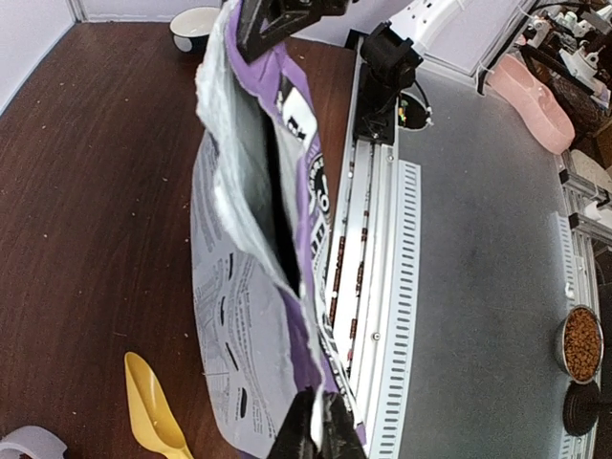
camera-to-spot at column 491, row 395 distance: 384 mm
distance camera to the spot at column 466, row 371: 391 mm
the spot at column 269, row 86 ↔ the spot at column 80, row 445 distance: 454 mm
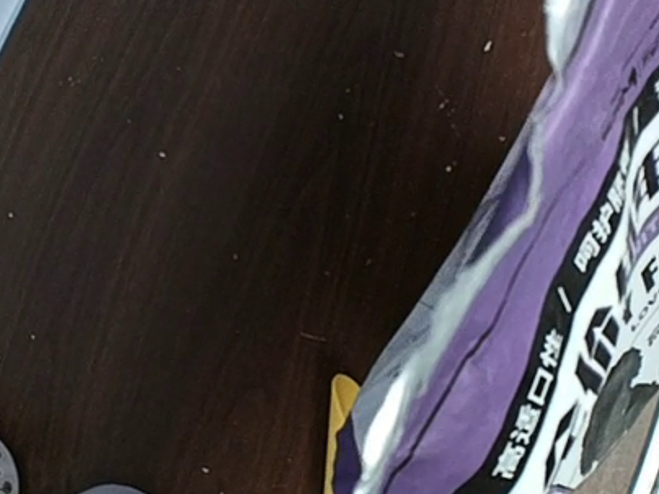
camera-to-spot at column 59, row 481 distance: 406 mm
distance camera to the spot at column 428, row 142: 382 mm
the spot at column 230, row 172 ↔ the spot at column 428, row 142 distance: 151 mm
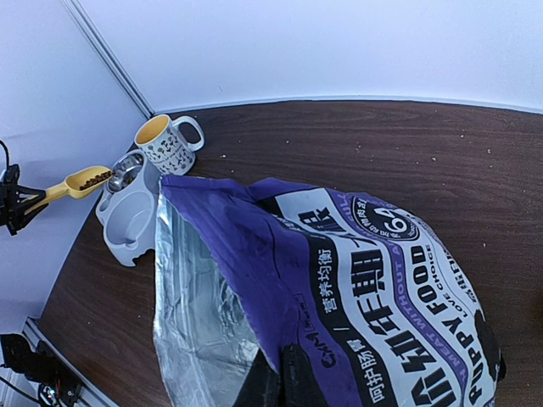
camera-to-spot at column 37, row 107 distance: 521 mm
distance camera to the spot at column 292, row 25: 507 mm
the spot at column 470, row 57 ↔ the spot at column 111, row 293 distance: 841 mm
